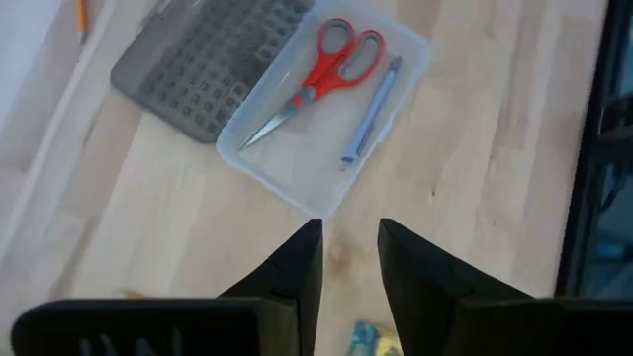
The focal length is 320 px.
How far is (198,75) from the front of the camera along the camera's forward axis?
35.5cm

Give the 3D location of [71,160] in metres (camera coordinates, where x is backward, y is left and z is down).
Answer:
(-0.342, 0.267, -0.022)

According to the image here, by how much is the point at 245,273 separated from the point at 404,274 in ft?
0.90

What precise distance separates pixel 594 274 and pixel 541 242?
0.194 ft

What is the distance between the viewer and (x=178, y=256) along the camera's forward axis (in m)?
0.33

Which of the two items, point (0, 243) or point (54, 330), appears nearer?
point (54, 330)

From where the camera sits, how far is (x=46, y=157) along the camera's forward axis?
0.34m

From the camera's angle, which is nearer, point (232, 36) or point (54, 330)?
point (54, 330)

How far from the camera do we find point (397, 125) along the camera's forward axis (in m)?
0.35

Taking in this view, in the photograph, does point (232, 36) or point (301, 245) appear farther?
point (232, 36)

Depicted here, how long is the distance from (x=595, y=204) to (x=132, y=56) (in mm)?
535

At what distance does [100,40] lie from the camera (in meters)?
0.36

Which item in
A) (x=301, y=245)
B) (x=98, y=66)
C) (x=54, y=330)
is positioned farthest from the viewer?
(x=98, y=66)

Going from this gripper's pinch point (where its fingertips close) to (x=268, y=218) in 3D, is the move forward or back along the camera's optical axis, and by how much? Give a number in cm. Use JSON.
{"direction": "forward", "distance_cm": 22.6}

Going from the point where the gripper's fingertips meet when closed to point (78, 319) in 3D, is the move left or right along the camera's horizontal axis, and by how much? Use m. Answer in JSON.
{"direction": "left", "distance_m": 0.037}

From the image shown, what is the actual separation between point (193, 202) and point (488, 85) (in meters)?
0.35

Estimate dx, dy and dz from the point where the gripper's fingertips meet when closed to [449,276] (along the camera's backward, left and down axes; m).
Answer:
(0.043, -0.017, 0.001)

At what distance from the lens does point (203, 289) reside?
1.059 ft

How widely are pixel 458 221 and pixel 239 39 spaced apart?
31.4 centimetres

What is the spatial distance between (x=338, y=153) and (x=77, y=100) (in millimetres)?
296

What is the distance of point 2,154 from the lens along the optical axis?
34.2cm

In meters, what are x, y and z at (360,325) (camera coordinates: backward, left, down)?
(-0.318, -0.041, 0.144)

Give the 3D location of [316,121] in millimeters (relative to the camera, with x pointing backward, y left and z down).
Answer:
(-350, 2, -65)

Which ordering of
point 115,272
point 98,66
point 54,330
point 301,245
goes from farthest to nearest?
point 98,66
point 115,272
point 301,245
point 54,330

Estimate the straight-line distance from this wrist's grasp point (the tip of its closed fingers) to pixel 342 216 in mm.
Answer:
228

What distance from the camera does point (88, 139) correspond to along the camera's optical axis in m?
0.35

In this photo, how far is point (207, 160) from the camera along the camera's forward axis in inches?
13.54
